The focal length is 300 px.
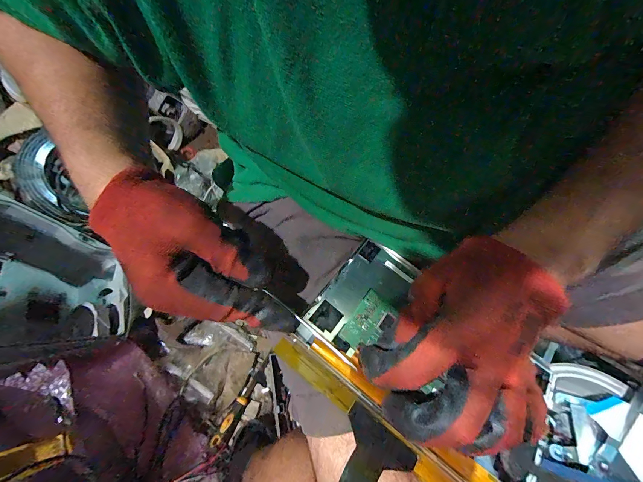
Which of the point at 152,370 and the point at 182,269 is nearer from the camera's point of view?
the point at 182,269

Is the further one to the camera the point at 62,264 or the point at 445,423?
the point at 62,264

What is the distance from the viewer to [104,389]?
52.7 centimetres

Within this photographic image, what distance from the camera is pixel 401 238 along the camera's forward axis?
0.889ft

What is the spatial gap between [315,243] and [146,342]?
0.59 meters

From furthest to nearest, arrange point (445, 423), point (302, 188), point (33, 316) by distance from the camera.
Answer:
point (33, 316), point (302, 188), point (445, 423)

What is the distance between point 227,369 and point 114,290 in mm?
292

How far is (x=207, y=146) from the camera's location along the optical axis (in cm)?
102.5

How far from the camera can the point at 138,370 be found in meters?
0.58

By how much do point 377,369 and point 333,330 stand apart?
0.174 feet

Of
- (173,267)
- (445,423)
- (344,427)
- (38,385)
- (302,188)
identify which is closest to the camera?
(445,423)

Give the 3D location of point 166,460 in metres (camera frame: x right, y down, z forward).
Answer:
(-0.276, 0.390, 0.532)

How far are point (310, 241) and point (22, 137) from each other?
823mm

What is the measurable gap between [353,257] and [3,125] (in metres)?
0.94

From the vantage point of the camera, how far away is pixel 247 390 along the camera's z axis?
0.65 meters

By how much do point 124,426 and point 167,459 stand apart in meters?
0.10

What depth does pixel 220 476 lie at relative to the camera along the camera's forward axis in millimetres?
539

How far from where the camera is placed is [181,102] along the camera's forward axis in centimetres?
91.6

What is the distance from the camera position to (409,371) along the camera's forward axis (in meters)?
0.18

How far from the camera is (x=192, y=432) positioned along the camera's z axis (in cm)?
58.5

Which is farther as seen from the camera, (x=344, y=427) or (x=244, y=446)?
(x=244, y=446)

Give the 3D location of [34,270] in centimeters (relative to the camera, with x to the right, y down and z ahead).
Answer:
(-55.4, 5.7, 57.7)

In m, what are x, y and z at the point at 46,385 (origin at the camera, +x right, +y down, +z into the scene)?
(-0.395, 0.207, 0.429)
